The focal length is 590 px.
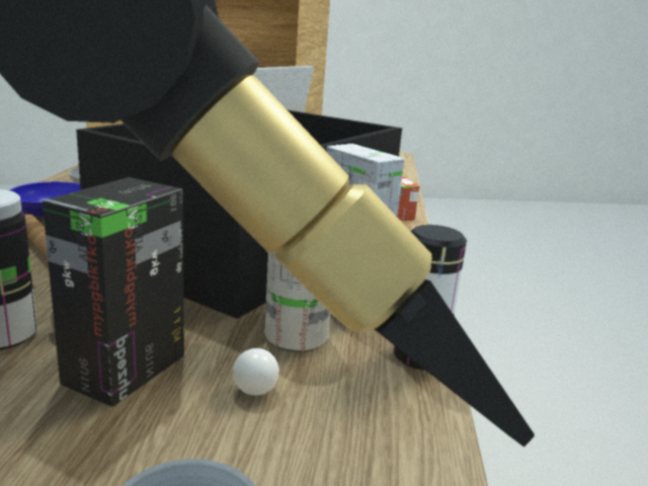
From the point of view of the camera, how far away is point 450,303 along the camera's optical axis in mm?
549

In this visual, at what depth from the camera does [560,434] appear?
1861mm

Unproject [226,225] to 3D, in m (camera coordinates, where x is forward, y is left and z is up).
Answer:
(0.611, 0.102, 0.019)

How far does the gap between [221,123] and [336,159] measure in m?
0.351

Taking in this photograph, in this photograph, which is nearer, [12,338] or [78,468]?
[78,468]

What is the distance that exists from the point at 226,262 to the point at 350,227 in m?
0.357

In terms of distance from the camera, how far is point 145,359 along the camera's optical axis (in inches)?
19.86

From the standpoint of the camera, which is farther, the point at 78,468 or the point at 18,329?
the point at 18,329

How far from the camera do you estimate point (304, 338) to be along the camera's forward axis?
57.6 centimetres

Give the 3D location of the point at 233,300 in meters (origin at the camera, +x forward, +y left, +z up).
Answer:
(0.634, 0.099, -0.062)

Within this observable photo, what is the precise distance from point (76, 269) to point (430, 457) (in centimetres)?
31.0

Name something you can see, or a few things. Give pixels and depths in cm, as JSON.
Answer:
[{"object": "ball", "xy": [255, 372], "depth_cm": 49.1}, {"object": "box", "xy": [115, 285], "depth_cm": 45.0}]

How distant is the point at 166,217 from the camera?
0.490 metres

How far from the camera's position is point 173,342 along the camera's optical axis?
538 mm

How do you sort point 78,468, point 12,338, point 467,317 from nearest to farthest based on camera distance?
point 78,468
point 12,338
point 467,317

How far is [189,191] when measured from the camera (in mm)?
627

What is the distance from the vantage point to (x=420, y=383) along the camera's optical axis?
1.808 ft

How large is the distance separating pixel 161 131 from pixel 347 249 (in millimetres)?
109
